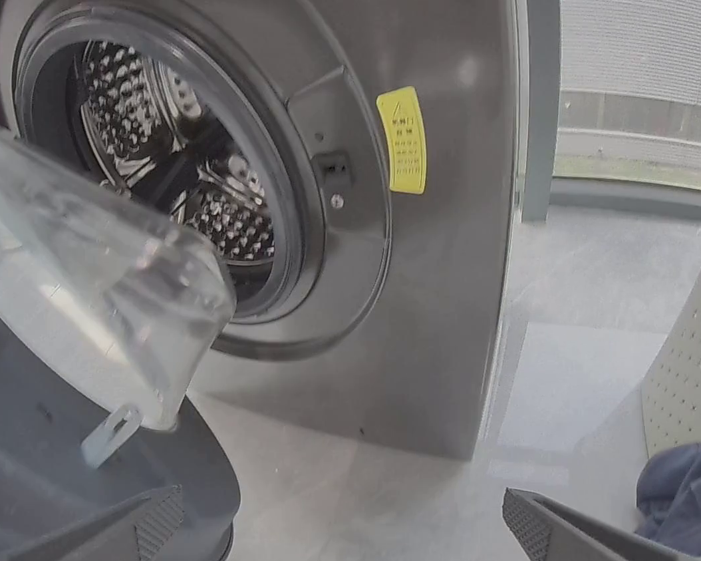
camera range to the drum located at 158,156: 56 cm
sensor-to-point at 638,204 distance: 77 cm
the point at 253,141/the point at 282,278 closer to camera: the point at 253,141
